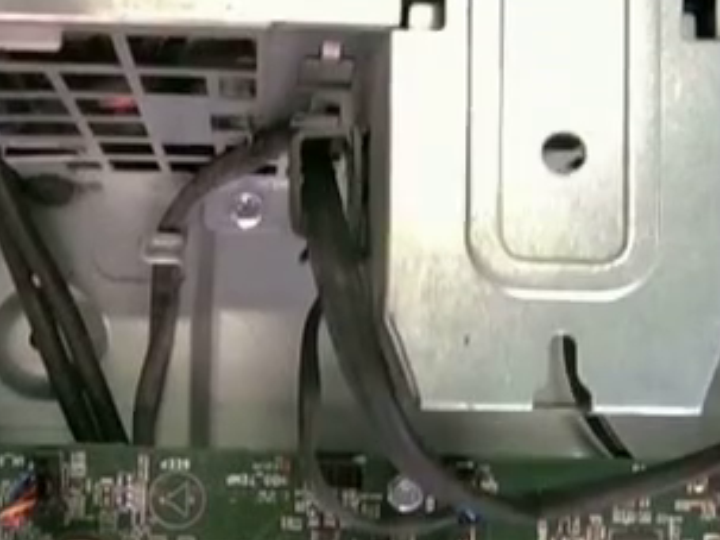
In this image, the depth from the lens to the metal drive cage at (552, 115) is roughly 0.14 m.
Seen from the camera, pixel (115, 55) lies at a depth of 0.15 m.
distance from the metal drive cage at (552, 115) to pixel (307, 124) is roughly 0.05 m
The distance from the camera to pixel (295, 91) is 0.16 m.
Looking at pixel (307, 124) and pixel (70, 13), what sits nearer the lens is pixel (70, 13).
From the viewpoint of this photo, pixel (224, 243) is 0.22 m away.
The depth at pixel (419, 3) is 0.14 m.
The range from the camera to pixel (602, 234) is 0.13 m.
